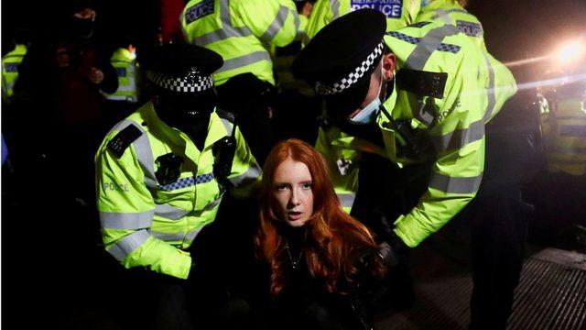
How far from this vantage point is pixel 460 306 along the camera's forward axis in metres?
2.78

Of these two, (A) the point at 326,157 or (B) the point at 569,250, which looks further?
(B) the point at 569,250

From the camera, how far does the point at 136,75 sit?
4.14 meters

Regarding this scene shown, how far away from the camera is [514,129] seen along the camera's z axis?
2.34m

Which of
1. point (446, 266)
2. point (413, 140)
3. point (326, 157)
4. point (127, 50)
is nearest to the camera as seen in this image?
point (413, 140)

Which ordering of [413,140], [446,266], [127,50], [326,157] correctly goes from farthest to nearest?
[127,50]
[446,266]
[326,157]
[413,140]

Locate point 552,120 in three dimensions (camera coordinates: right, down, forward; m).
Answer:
(3.04, -0.52, 4.52)

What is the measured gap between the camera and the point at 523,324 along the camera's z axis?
2.53 meters

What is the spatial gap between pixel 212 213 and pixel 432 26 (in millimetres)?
1721

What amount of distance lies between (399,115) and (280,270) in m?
1.05

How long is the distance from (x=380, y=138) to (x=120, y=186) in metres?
1.43

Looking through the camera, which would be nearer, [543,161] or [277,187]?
[277,187]

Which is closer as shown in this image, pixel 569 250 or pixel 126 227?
pixel 126 227

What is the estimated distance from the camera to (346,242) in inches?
81.7

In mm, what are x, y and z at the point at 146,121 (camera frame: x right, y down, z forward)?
(-824, -245, 2180)

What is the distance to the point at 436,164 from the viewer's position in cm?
197

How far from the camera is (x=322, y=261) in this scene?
207 cm

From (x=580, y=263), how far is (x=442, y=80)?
2528mm

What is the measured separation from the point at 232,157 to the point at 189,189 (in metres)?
0.34

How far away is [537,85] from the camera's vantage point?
8.42ft

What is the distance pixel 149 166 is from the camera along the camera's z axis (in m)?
2.11

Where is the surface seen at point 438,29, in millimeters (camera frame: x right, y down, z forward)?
(737, -686, 1963)

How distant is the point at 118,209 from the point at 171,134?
485mm
